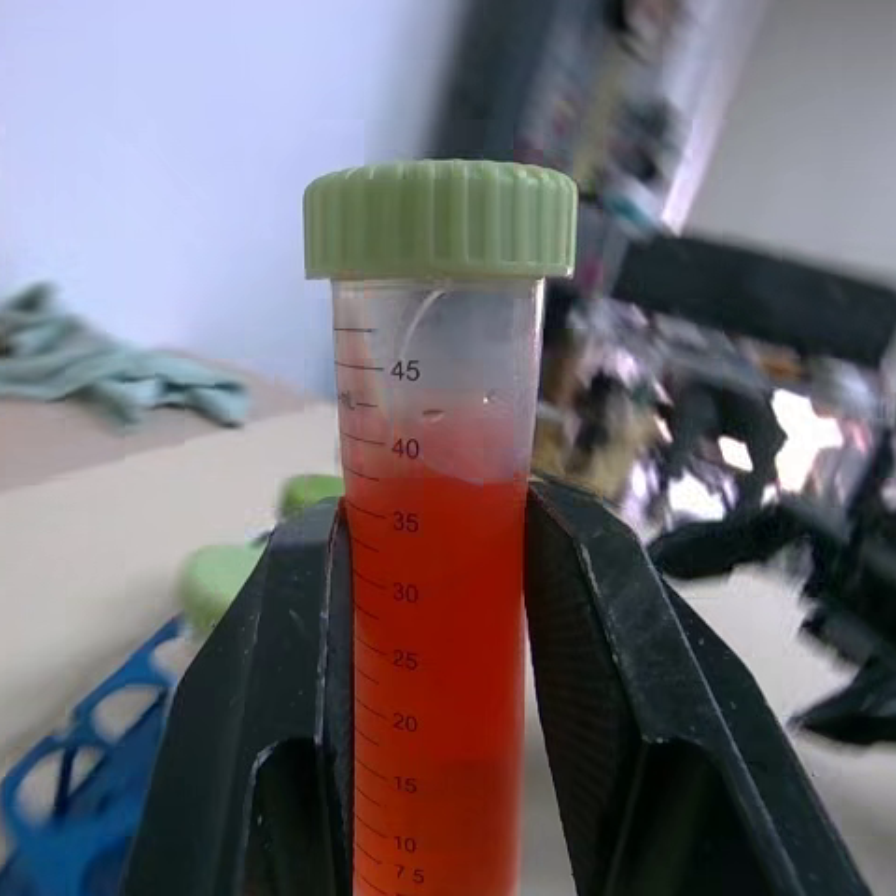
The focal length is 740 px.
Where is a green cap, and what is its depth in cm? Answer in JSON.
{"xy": [404, 219], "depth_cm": 7.8}
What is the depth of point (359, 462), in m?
0.091
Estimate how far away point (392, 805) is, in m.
0.098
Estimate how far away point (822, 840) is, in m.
0.053
